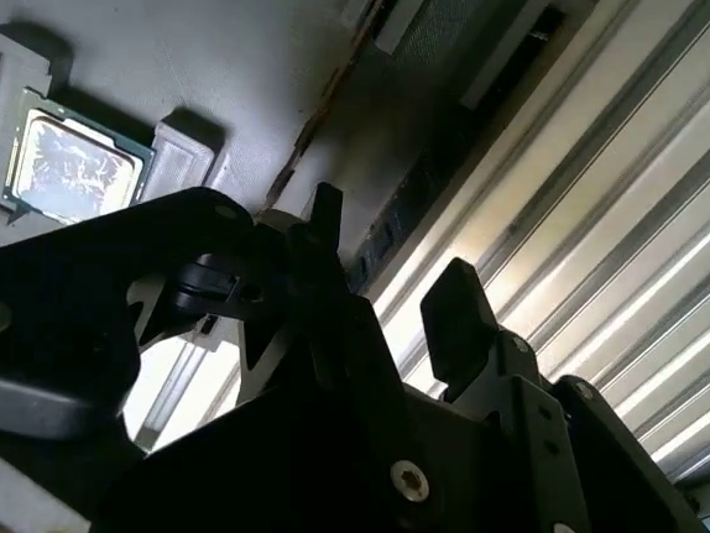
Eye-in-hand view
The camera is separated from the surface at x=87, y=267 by 3.1 inches.
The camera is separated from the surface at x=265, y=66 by 5.5 inches.
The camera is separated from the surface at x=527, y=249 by 7.0 inches.
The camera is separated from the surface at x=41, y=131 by 5.4 inches.
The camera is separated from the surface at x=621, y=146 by 6.3 inches.
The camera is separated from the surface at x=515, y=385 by 3.7 inches.
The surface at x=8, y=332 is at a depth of 2.5 inches.
